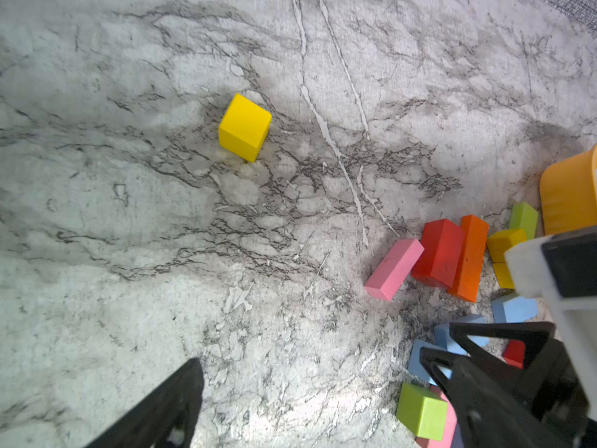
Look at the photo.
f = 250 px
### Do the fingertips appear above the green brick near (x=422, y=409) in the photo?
Yes.

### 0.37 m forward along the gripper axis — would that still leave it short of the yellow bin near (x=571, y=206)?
no

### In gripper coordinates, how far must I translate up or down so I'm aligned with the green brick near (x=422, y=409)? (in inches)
For the arm to point straight at the green brick near (x=422, y=409), its up/down shift in the tool frame is 5.3 in down.

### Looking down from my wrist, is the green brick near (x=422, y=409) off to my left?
no

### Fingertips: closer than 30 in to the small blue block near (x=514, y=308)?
yes

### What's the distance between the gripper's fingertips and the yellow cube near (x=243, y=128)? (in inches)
It's 6.1 in.

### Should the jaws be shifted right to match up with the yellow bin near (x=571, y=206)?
yes

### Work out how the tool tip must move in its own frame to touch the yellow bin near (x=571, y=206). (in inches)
The TCP reaches the yellow bin near (x=571, y=206) after a tool-frame translation of 12.1 in to the right, 1.2 in down and 8.9 in forward.

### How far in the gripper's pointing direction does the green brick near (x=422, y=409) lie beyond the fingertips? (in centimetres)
The green brick near (x=422, y=409) is 6.2 cm ahead.

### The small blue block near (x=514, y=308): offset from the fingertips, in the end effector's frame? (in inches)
Move 8.6 in to the right, 4.6 in down and 6.0 in forward.

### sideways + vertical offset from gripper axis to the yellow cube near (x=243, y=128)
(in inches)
The in-plane displacement from the gripper axis to the yellow cube near (x=243, y=128) amounts to 2.2 in to the left and 2.6 in up.

